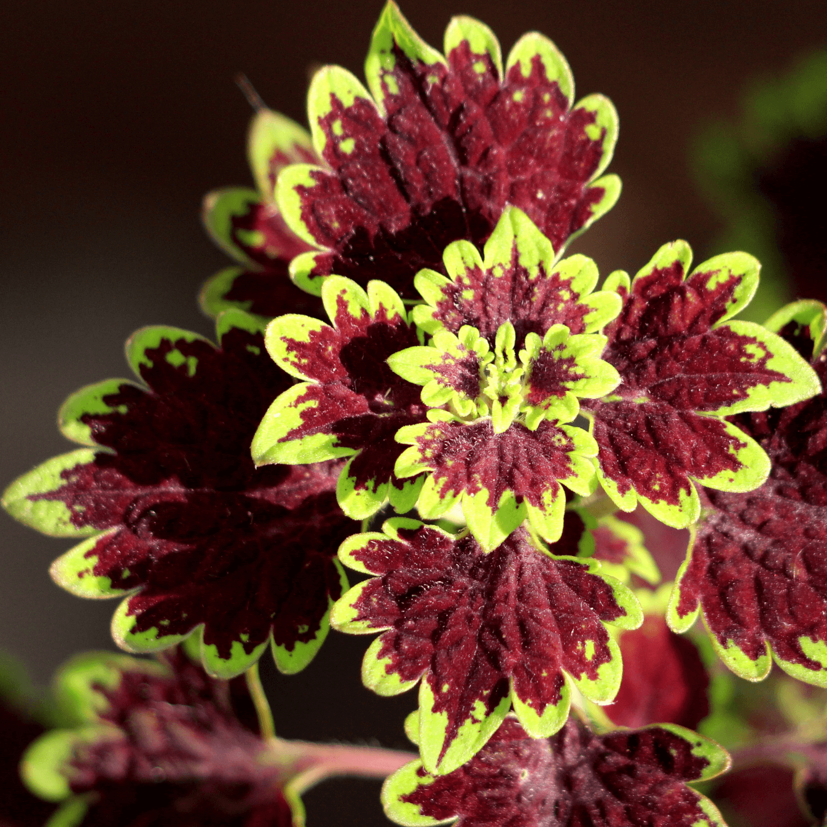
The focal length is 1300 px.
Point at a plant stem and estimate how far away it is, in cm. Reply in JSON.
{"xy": [338, 761], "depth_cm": 23.7}
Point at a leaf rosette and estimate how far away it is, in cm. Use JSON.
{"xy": [504, 381], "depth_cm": 17.8}
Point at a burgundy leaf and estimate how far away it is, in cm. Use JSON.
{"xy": [202, 507], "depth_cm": 19.2}
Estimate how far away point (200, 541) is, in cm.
19.2
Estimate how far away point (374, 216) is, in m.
0.19
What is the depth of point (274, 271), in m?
0.23
